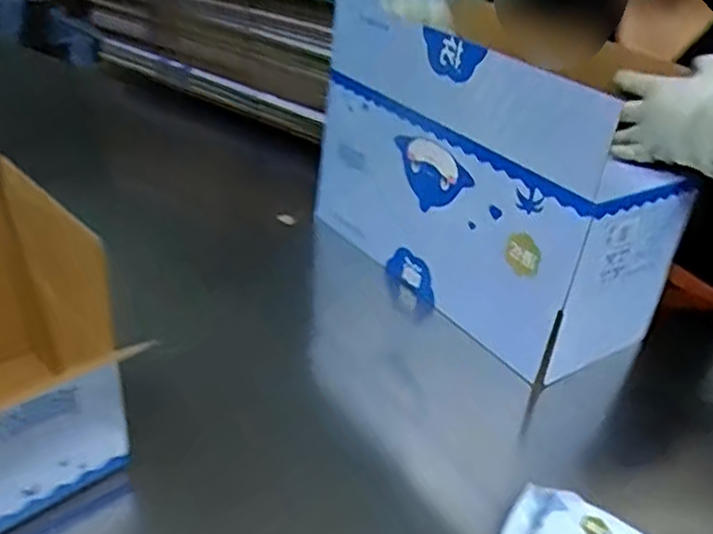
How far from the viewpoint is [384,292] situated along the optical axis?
884 millimetres

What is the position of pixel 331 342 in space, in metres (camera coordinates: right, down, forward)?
(-0.036, 0.108, 1.009)

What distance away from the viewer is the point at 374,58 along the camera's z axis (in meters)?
0.802

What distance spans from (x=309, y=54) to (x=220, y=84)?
164 millimetres

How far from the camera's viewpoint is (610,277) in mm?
691

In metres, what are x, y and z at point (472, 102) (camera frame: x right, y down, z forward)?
(0.117, -0.166, 0.701)

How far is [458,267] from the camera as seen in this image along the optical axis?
0.781m

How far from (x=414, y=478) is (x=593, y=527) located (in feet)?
1.458

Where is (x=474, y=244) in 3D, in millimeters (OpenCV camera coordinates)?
(126, -24, 747)

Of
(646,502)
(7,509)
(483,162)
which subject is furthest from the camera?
(646,502)

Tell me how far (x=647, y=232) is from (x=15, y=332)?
63.8 cm

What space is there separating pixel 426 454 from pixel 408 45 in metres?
0.502

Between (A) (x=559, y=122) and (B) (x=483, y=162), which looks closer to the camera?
(A) (x=559, y=122)

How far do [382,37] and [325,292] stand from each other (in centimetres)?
37.3

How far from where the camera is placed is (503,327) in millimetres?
745

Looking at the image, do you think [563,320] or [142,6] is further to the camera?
[142,6]

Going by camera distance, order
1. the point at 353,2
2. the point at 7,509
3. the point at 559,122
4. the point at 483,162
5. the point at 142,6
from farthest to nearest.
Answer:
the point at 142,6, the point at 353,2, the point at 483,162, the point at 559,122, the point at 7,509

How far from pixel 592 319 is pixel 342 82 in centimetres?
39.1

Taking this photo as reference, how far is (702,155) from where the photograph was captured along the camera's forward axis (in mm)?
657

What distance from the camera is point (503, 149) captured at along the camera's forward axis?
677 millimetres

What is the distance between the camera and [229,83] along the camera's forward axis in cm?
122.2

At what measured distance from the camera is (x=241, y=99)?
129.2cm

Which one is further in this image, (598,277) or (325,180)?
(325,180)
